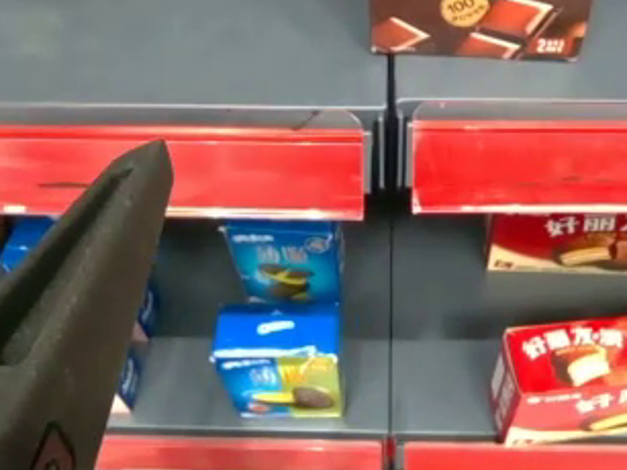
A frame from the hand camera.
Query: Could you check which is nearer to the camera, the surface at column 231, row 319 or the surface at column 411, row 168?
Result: the surface at column 411, row 168
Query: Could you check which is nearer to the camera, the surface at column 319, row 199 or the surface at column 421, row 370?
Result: the surface at column 319, row 199
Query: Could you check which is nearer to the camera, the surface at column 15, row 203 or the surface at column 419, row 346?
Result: the surface at column 15, row 203
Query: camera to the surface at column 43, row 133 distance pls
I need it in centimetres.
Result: ~29.0 centimeters
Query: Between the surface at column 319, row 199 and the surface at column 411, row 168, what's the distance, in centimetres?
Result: ~4.2 centimeters
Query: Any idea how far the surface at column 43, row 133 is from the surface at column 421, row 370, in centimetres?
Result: ~42.4 centimeters
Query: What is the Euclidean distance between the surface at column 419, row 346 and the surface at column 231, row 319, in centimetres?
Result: ~19.8 centimeters
